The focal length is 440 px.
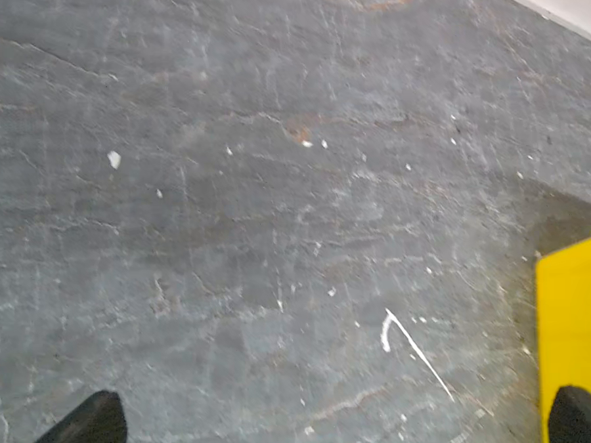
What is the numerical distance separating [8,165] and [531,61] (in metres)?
0.465

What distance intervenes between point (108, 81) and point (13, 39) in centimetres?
6.1

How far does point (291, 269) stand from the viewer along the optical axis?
292mm

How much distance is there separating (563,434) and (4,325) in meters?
0.252

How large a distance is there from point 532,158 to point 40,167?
38.6 centimetres

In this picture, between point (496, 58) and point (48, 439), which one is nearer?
point (48, 439)

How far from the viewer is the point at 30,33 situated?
0.295m

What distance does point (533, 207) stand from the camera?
1.204 feet

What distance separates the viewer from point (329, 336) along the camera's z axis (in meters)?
0.285

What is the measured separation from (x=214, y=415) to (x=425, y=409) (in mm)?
131

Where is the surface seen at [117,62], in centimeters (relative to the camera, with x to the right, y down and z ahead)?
(-11.9, -10.2, 30.4)

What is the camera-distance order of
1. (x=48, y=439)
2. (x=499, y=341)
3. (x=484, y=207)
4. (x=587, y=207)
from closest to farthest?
(x=48, y=439), (x=499, y=341), (x=484, y=207), (x=587, y=207)

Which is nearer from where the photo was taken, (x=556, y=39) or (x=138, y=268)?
(x=138, y=268)

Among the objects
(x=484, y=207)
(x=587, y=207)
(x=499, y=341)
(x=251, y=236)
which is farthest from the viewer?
(x=587, y=207)

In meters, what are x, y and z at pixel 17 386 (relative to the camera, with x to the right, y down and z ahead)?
(-0.133, 0.073, 0.237)

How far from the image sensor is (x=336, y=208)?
0.314 metres

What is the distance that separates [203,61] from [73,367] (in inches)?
7.90

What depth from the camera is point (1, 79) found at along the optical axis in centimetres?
28.1

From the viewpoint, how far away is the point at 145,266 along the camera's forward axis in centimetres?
26.9

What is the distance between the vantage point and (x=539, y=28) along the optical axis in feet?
1.505

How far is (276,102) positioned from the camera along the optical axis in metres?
0.328

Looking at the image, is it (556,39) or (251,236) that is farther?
(556,39)

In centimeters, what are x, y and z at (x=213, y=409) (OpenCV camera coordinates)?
(-4.3, 9.4, 25.6)
